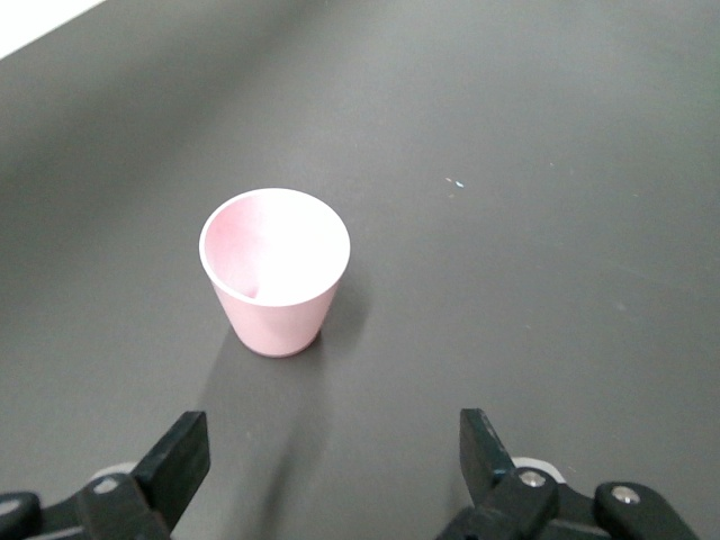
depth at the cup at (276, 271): 28.6 cm
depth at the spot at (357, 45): 51.3 cm
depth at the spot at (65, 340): 25.9 cm
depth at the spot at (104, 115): 38.0 cm
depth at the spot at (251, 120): 40.4 cm
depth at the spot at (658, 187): 43.6 cm
